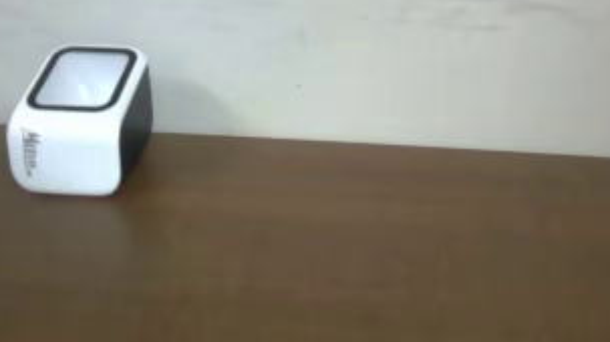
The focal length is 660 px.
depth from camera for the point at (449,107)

61.1 cm

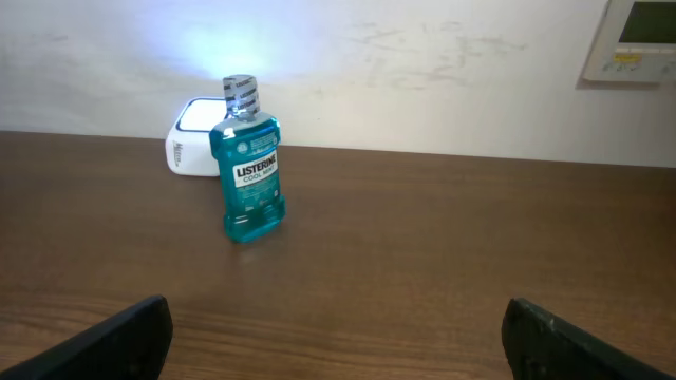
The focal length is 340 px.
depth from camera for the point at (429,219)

43.6 cm

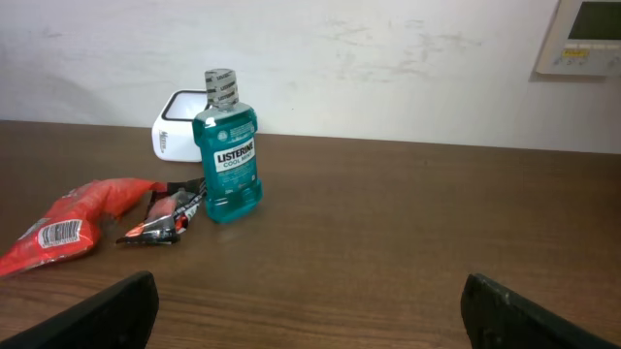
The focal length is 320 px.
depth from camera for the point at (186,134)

49.7 cm

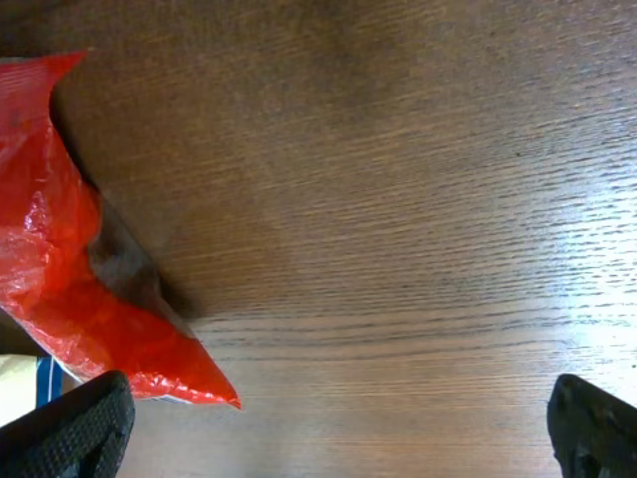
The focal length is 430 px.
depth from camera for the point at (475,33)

11.8 cm

